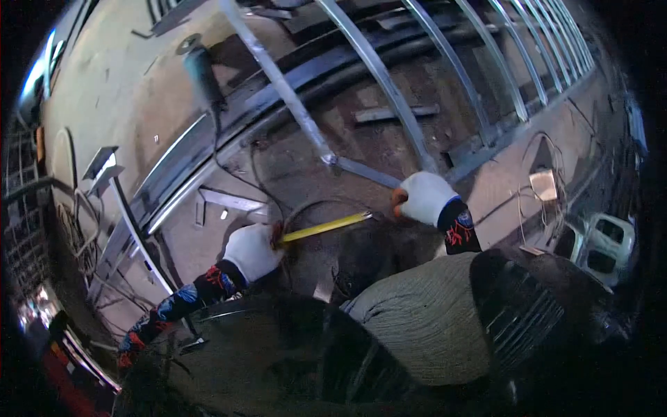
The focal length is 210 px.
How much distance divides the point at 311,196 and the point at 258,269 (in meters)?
0.21

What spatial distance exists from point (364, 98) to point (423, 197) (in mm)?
274

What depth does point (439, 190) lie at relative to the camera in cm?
31.2

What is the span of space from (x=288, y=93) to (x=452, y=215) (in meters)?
0.37

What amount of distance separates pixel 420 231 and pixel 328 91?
430 millimetres

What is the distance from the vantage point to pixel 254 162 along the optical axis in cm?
47.6

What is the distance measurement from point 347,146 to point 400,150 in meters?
0.13

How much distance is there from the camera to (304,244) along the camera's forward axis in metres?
0.54

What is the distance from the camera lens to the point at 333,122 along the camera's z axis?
1.511 feet

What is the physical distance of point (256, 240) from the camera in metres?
0.36

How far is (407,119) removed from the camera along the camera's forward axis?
0.39 metres

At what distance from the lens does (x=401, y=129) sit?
1.536ft

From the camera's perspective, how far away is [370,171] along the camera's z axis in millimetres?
490

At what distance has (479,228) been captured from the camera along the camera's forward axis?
22.29 inches

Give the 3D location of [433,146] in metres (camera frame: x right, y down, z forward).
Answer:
(0.270, -0.163, 0.484)

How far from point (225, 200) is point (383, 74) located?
0.47 m

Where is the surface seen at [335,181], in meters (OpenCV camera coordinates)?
(0.018, -0.067, 0.496)

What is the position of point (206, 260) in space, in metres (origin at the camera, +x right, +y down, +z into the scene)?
(-0.364, 0.152, 0.552)
